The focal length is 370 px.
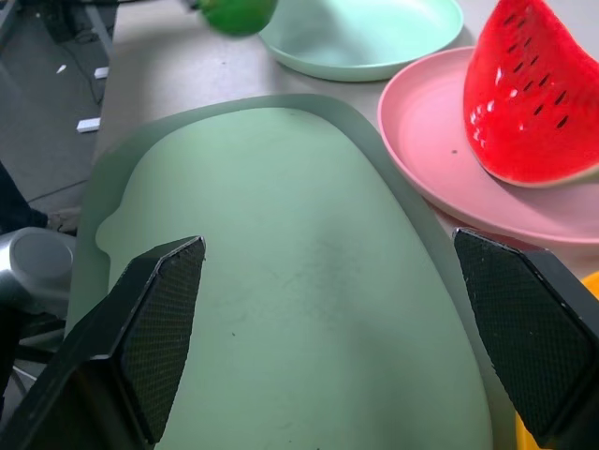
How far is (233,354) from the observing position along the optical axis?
179 mm

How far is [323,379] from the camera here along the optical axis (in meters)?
0.169

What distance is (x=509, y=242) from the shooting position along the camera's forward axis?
7.9 cm

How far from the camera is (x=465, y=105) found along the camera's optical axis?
0.260m

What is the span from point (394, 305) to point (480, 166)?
12.0 centimetres

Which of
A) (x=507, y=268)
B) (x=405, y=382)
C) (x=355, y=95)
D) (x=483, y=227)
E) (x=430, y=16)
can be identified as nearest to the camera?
(x=507, y=268)

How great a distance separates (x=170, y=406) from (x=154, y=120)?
27.9 cm

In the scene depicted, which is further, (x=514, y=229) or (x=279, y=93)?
(x=279, y=93)

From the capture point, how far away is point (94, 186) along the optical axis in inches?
10.22

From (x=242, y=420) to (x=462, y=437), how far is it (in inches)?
3.64

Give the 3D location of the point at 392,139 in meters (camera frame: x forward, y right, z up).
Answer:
(0.253, 0.067, 0.058)

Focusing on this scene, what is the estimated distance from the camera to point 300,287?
0.199m

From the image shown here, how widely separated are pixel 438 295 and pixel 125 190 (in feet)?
0.684

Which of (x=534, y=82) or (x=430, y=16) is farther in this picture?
(x=430, y=16)

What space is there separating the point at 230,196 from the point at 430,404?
0.531ft

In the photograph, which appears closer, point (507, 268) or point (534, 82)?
point (507, 268)

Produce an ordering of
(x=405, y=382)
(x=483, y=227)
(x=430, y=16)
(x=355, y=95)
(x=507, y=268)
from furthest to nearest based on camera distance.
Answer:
(x=430, y=16) > (x=355, y=95) > (x=483, y=227) > (x=405, y=382) > (x=507, y=268)

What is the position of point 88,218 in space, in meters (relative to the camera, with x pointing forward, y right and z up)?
(0.241, -0.136, 0.003)

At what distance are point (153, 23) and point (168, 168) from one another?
0.258 meters

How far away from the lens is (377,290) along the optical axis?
19.4 centimetres

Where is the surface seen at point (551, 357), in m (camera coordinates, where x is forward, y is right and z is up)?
(0.063, 0.044, -0.023)

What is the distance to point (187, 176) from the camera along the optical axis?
0.256 m

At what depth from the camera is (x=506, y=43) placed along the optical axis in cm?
23.1
